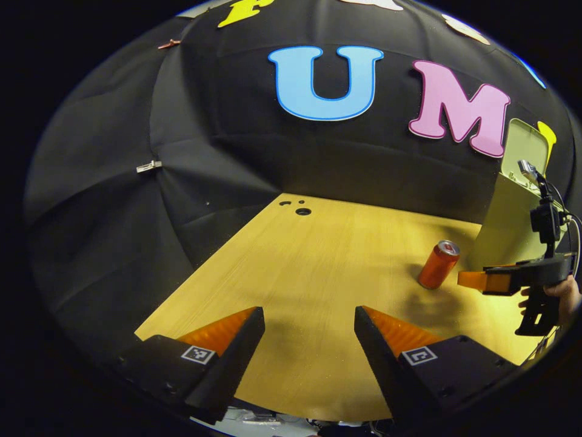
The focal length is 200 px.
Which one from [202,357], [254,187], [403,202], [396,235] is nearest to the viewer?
[202,357]

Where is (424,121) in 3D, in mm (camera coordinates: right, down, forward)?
(371, -326, 394)

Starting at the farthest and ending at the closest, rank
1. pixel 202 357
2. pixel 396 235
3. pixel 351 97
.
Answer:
pixel 396 235 > pixel 351 97 > pixel 202 357

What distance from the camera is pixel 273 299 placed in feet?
1.128

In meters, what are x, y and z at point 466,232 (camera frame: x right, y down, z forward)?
(0.655, 0.053, 0.507)

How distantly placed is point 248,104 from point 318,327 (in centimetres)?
71.2

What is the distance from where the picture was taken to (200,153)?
2.139ft

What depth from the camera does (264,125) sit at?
1.879ft

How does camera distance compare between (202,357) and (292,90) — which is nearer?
(202,357)

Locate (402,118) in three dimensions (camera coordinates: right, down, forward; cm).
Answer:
(30.9, -33.1, 42.1)

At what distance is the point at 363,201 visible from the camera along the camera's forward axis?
66.5 cm

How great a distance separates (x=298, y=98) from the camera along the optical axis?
47.8 centimetres

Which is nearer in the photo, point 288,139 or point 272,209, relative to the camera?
point 288,139

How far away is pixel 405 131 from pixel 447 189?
275 mm

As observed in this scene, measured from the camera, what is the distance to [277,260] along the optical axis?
1.486ft

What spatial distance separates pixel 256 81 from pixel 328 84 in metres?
0.226

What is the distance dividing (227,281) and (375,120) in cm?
61.3

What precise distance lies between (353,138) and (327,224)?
31.4 centimetres

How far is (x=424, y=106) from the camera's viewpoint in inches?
14.32

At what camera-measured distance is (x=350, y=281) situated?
380mm

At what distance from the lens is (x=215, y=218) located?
2.592ft

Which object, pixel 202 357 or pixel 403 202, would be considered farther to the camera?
pixel 403 202

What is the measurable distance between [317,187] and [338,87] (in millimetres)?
400
